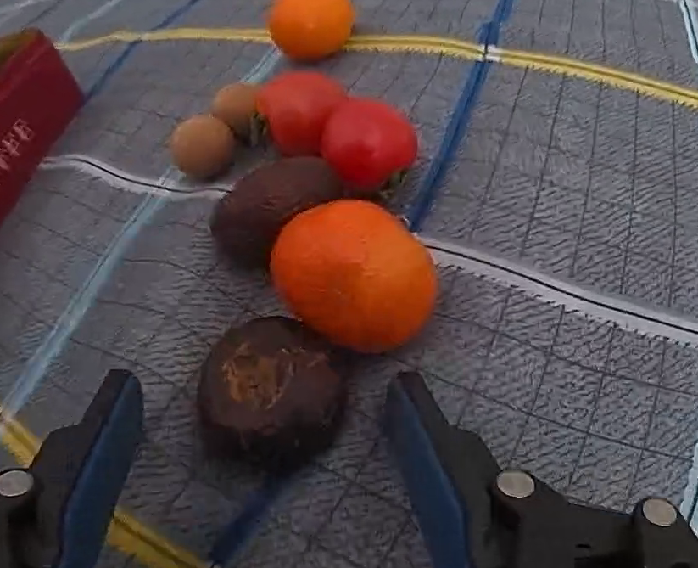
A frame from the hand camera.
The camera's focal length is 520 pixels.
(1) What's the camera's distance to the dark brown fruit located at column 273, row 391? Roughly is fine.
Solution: Approx. 11cm.
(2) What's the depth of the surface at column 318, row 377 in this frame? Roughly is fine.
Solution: Approx. 12cm.
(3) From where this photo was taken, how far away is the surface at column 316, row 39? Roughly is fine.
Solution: Approx. 21cm.
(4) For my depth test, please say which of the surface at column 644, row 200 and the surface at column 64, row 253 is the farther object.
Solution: The surface at column 64, row 253.
